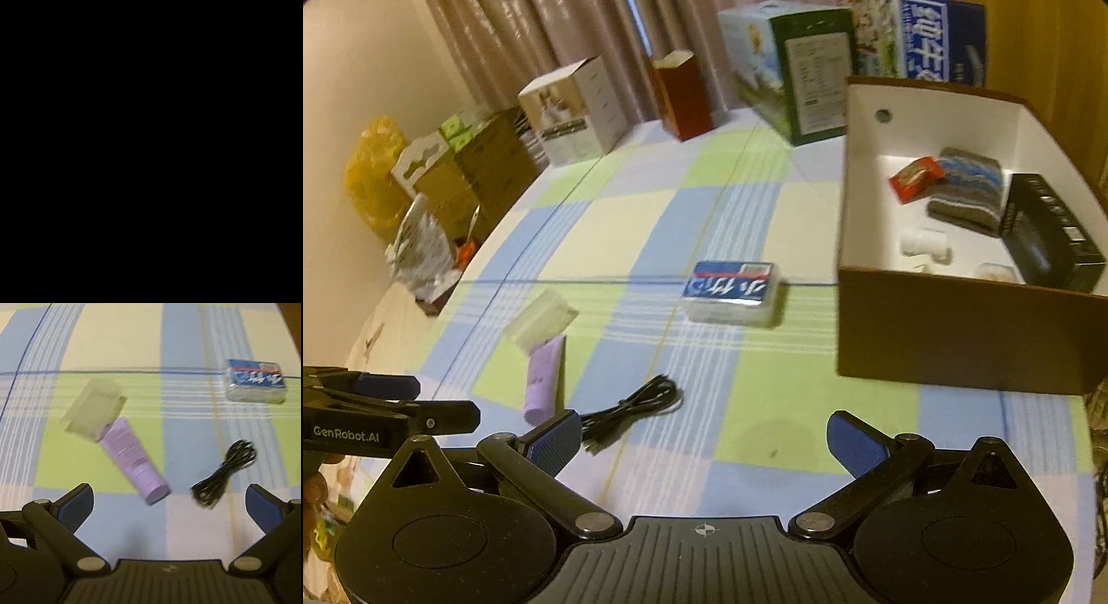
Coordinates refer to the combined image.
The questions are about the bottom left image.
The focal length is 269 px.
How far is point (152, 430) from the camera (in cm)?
31.6
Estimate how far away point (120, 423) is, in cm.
31.2
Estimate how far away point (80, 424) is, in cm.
31.2
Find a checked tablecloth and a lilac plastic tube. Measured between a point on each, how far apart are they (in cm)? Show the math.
Checked tablecloth: pixel (123, 327), depth ≈ 40.9 cm
Lilac plastic tube: pixel (134, 460), depth ≈ 26.5 cm
Difference across the image ≈ 19.5 cm
Depth difference = 40.9 - 26.5 = 14.4 cm
Total distance = √(difference across the image² + depth difference²) = √(19.5² + 14.4²) = 24.2 cm
